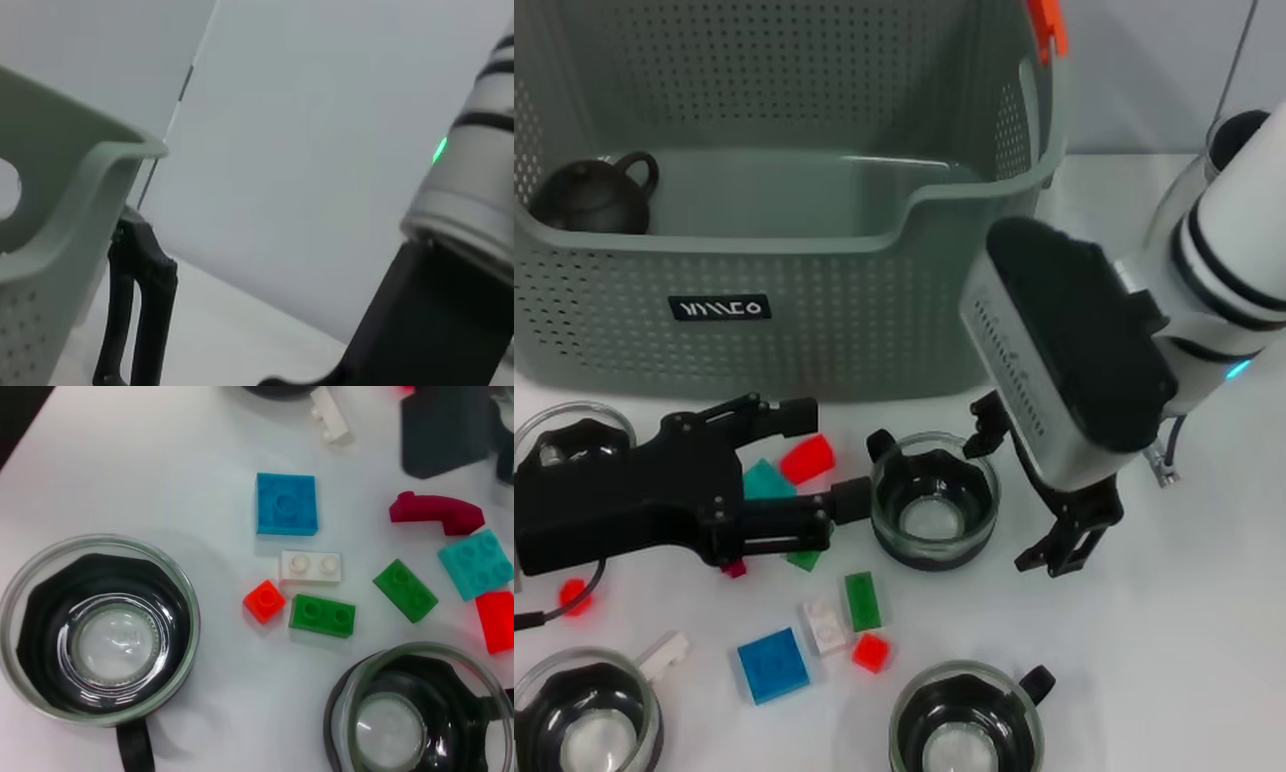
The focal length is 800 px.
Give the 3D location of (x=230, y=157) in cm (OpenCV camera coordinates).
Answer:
(-2.8, -3.8, 86.6)

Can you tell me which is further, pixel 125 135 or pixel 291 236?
pixel 291 236

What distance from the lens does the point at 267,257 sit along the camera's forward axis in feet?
2.833

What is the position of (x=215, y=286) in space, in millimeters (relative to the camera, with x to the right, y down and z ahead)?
(-42, 96, 834)

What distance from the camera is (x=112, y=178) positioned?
0.252 m

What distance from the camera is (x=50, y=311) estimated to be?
0.267 metres

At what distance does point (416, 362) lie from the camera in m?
0.303

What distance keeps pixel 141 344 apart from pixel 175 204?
0.433 m

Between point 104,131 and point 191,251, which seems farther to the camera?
point 191,251

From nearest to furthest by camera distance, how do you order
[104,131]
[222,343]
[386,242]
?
1. [104,131]
2. [222,343]
3. [386,242]

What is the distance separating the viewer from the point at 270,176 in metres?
0.856

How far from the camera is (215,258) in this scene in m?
0.879

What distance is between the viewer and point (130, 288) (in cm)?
47.3

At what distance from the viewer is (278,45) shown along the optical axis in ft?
2.769

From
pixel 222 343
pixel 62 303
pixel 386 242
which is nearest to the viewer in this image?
pixel 62 303

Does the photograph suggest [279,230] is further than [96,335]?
Yes

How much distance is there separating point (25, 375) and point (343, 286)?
1.965 ft

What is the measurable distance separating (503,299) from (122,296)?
237 mm

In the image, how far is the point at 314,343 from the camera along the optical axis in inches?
31.00

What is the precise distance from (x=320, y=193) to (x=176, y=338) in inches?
10.23

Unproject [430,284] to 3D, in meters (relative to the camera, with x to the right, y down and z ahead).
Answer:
(0.063, 0.034, 0.305)

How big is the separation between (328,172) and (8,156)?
53.6 cm

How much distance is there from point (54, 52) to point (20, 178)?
0.378m
